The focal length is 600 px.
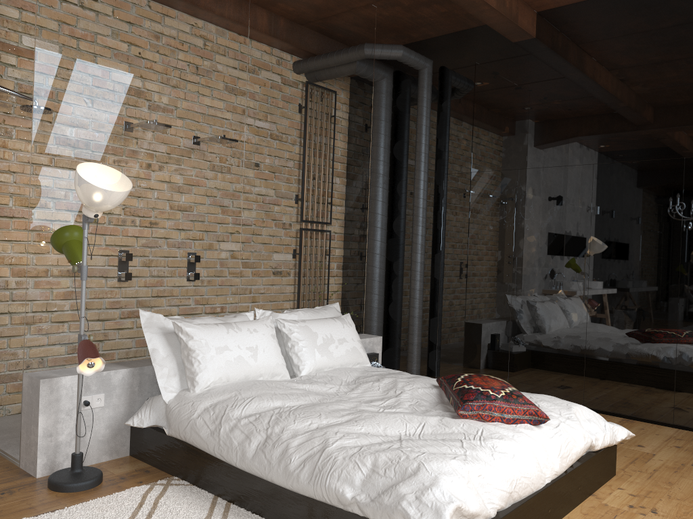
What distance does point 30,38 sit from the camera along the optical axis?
13.4 ft

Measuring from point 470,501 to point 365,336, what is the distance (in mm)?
2906

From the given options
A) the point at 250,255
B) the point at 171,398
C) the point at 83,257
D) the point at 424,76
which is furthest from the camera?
the point at 424,76

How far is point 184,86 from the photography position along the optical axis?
3807 mm

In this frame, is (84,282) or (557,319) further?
(557,319)

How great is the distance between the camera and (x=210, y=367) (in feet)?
10.7

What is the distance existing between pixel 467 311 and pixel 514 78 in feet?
7.06

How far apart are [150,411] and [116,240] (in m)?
1.01

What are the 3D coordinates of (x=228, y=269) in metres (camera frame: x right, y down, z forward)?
(-0.81, 0.07, 4.12)

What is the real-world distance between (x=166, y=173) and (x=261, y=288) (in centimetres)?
110

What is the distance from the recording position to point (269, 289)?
14.5ft

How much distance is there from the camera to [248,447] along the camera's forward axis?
2719 mm

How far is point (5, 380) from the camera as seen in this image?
159 inches

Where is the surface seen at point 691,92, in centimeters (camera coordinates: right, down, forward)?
(255, -123, 444)

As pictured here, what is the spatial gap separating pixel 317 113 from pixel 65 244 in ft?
7.64

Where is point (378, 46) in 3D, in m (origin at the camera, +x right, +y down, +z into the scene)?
(0.29, -1.91, 5.36)

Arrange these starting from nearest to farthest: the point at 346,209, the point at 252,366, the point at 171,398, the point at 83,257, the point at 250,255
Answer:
the point at 83,257 → the point at 171,398 → the point at 252,366 → the point at 250,255 → the point at 346,209

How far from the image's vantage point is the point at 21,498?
2756mm

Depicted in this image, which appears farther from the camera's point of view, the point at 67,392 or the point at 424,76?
the point at 424,76

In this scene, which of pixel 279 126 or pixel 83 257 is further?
pixel 279 126

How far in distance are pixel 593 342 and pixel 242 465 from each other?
329 cm

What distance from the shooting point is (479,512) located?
2177 millimetres

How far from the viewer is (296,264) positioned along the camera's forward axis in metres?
4.62
